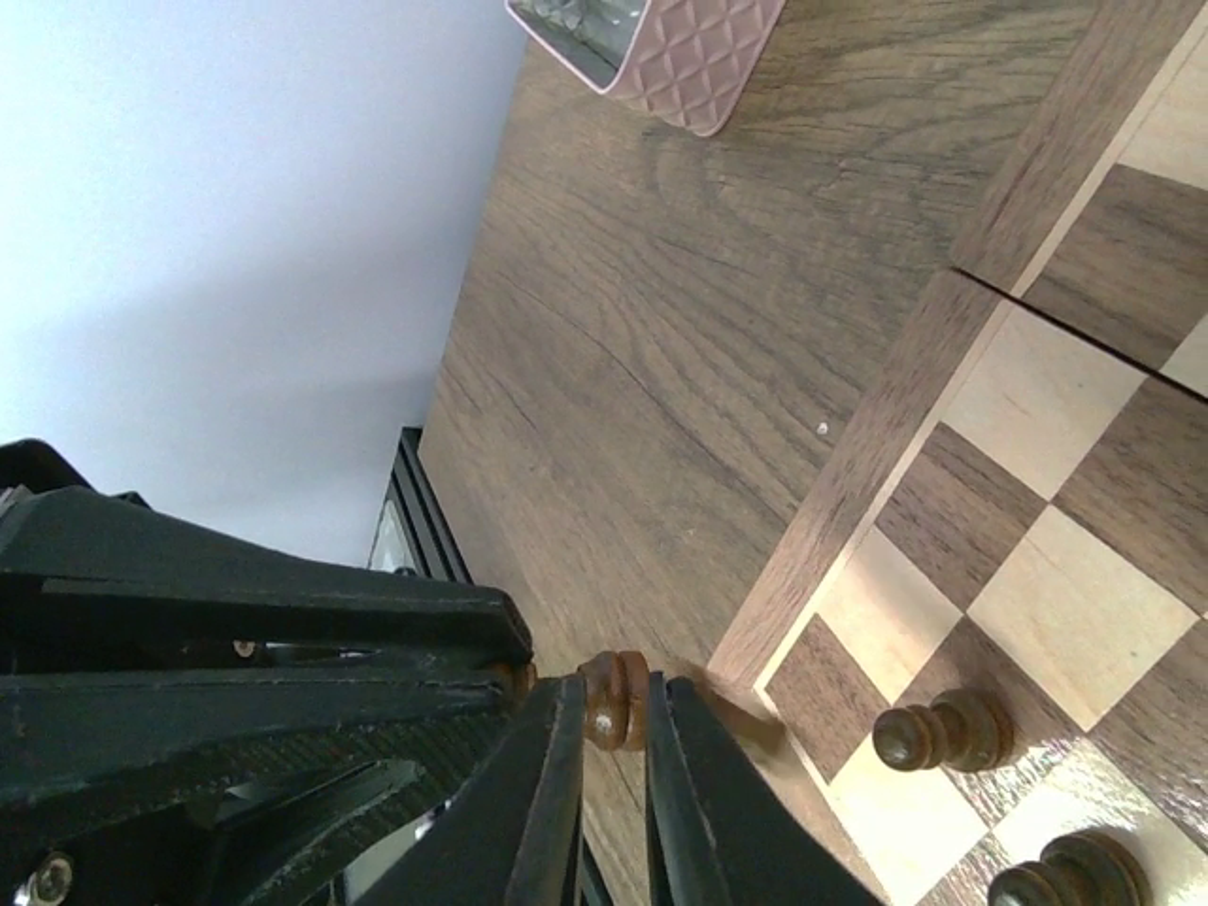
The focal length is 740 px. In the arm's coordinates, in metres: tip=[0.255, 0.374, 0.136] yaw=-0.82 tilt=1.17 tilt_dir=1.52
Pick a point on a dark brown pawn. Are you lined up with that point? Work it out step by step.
Dark brown pawn: at (963, 731)
Going straight down, the gripper lands at: (1033, 703)
Gap right in the picture ≈ -0.008 m
Gap up in the picture ≈ -0.005 m
Picture right, in the arm's axes = (cos(yaw), sin(yaw)) = (cos(-0.82), sin(-0.82)) = (0.682, -0.731)
Picture up, in the arm's axes = (-sin(yaw), cos(yaw)) = (0.731, 0.682)
Move = gap right * picture right + gap up * picture up = -0.008 * (0.682, -0.731) + (-0.005) * (0.731, 0.682) = (-0.009, 0.002) m
Goal = tip + move = (0.255, 0.374) + (-0.009, 0.002) = (0.246, 0.376) m
Length of the move = sqrt((-0.009)^2 + 0.002^2) = 0.009 m
Lined up (within 0.02 m)? 0.009 < 0.02, so yes
